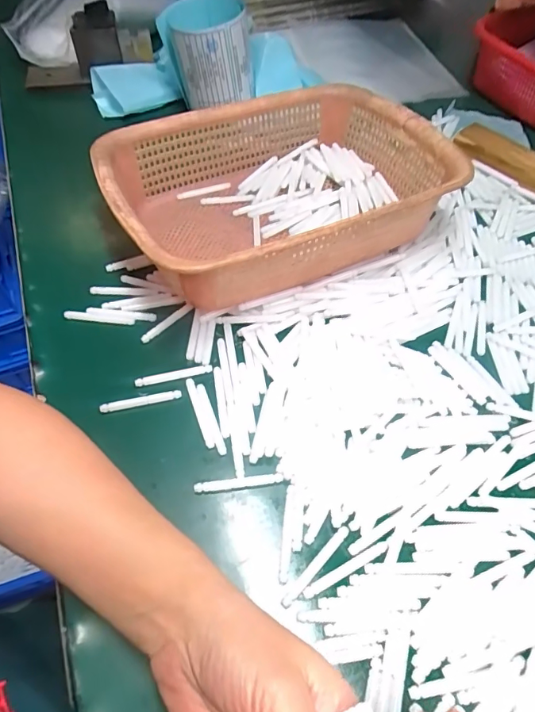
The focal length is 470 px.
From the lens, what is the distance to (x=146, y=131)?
1.408 ft

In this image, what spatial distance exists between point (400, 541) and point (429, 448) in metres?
0.067

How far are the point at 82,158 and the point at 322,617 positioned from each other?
568mm

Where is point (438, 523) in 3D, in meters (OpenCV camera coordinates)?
(0.108, 0.106, 0.297)

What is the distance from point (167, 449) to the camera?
1.071ft

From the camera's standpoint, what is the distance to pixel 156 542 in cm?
24.0

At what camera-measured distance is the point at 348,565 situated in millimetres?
282

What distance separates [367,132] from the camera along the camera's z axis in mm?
481

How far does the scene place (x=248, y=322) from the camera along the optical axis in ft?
1.272

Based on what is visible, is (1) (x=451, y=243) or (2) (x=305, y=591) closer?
(2) (x=305, y=591)

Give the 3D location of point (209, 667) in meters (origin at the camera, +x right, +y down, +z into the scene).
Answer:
(-0.024, 0.130, 0.195)

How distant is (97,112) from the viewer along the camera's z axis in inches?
23.37

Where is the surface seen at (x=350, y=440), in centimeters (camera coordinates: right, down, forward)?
(5.7, 5.8, 32.2)

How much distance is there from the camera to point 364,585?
10.85 inches

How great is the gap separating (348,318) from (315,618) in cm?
21.9

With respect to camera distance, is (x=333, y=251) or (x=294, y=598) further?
(x=333, y=251)

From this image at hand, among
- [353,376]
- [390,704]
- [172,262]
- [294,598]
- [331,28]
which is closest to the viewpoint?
[390,704]

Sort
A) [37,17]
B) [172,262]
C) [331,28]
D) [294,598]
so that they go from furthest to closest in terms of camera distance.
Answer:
[331,28] > [37,17] > [172,262] > [294,598]

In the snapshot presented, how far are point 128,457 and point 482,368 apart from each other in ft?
0.895

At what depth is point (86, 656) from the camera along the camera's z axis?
0.259 meters

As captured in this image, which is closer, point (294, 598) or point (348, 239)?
point (294, 598)

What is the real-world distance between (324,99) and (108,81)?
0.880ft

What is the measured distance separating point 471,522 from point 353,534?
2.96 inches
